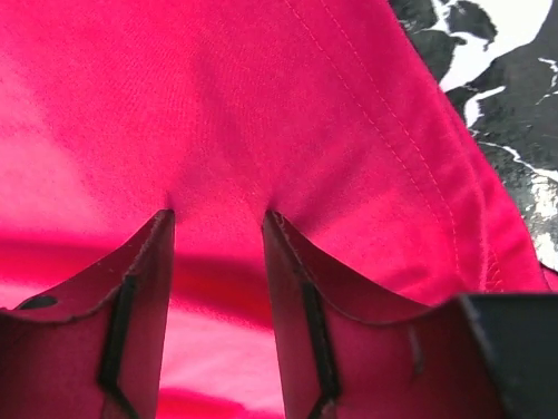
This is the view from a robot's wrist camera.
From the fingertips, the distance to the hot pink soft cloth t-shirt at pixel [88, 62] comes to 6.6 cm.
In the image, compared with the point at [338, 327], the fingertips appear higher.
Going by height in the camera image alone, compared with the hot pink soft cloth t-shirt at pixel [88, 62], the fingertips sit lower.
